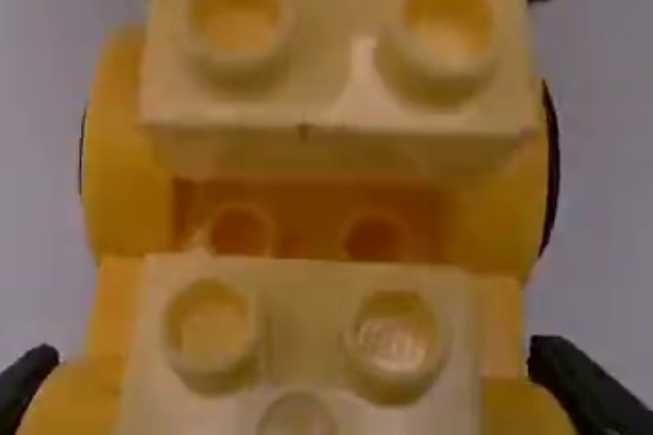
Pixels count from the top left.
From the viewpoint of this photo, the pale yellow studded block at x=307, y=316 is 63 millimetres away.
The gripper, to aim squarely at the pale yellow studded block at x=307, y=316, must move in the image up.
